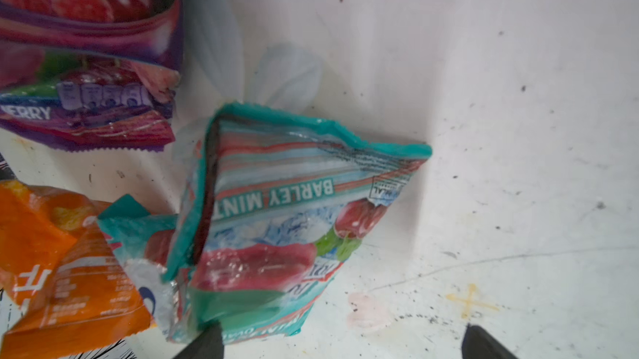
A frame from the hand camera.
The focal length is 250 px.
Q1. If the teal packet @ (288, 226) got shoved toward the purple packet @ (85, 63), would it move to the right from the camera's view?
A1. No

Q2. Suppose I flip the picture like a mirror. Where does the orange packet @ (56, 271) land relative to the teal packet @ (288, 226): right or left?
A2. Right

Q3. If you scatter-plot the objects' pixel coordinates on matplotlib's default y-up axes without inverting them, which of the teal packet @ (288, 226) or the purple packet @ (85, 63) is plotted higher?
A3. The teal packet

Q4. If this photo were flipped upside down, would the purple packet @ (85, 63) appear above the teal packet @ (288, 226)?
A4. No

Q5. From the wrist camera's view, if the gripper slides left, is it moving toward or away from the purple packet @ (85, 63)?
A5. Toward

